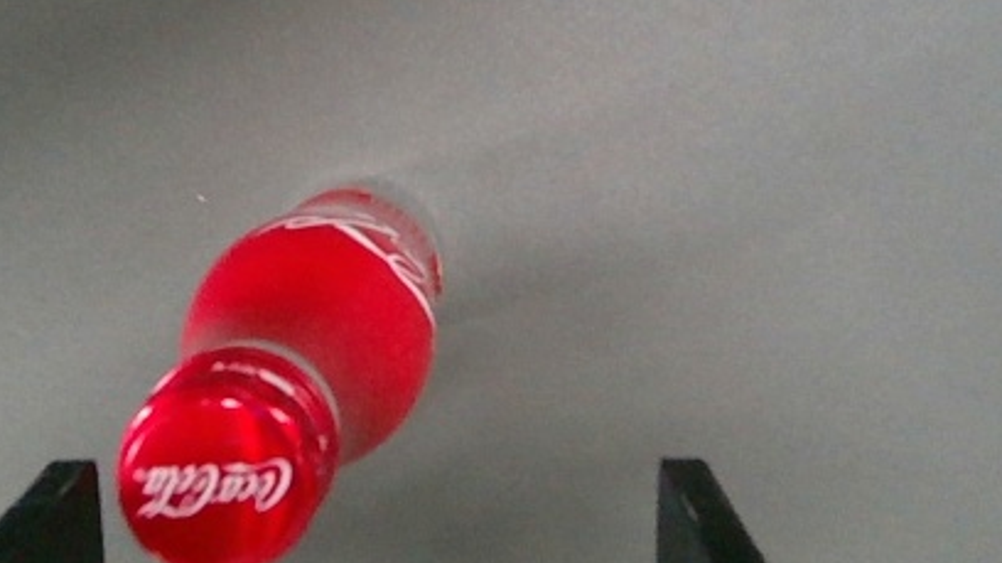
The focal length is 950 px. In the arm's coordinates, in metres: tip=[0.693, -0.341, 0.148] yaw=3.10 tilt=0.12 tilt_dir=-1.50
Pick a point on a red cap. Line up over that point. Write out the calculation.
Red cap: pixel (219, 480)
Where the gripper would land: (377, 445)
Gap right in the picture ~ -0.017 m
Gap up in the picture ~ 0.012 m, after correcting for the viewing angle (in raw pixels, the point is below the landing spot)
Picture right, in the arm's axes = (cos(yaw), sin(yaw)) = (cos(3.10), sin(3.10)) = (-0.999, 0.042)
Picture up, in the arm's axes = (-sin(yaw), cos(yaw)) = (-0.042, -0.999)
Move = gap right * picture right + gap up * picture up = -0.017 * (-0.999, 0.042) + 0.012 * (-0.042, -0.999) = (0.016, -0.013) m
Goal = tip + move = (0.693, -0.341) + (0.016, -0.013) = (0.709, -0.354) m
Distance to move = sqrt(0.016**2 + (-0.013)**2) = 0.021 m
Lined up already (within 0.02 m)? 0.021 >= 0.02, so no
